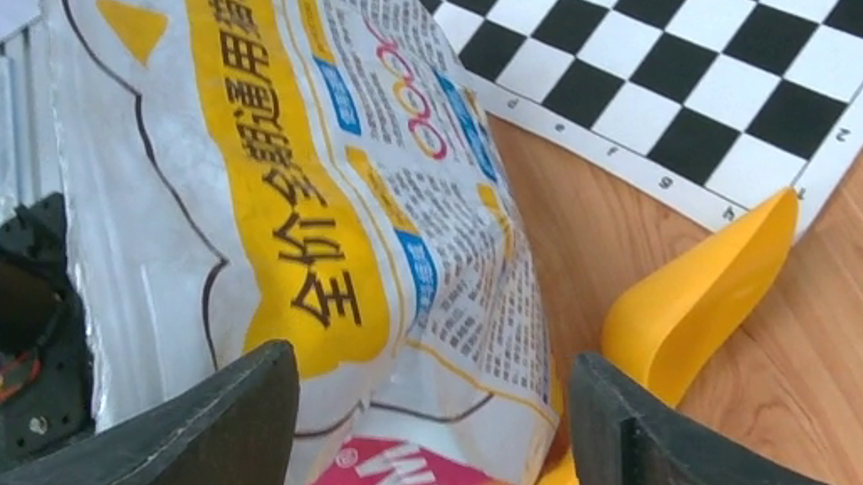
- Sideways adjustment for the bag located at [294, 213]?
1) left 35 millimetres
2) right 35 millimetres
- 1
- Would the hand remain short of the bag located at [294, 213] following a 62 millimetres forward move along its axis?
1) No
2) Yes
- 1
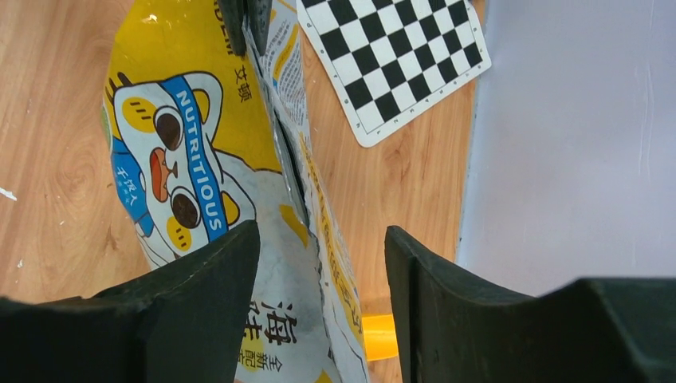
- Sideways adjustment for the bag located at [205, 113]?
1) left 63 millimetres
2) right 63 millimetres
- 1
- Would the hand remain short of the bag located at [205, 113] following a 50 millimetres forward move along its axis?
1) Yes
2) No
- 1
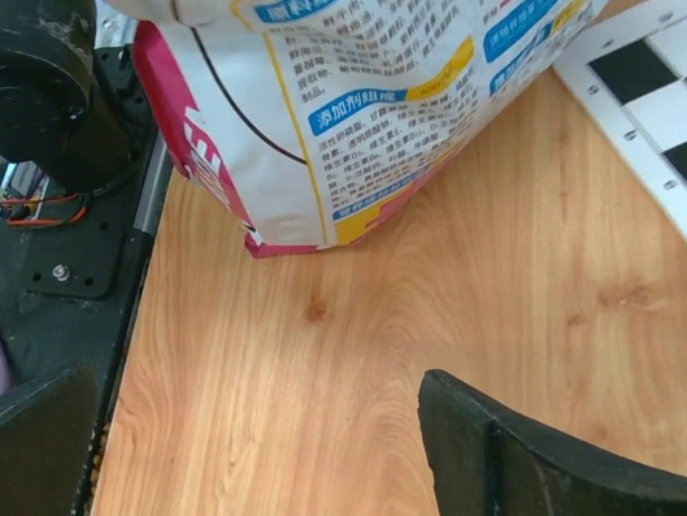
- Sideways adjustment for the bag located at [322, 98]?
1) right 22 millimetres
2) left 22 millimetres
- 1
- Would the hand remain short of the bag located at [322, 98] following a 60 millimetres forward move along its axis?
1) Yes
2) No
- 1
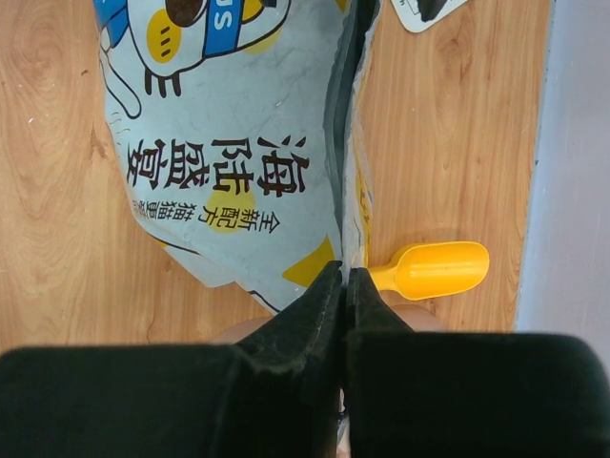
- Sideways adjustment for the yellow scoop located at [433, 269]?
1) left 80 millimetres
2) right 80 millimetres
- 2
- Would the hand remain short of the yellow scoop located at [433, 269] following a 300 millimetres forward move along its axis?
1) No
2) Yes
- 1
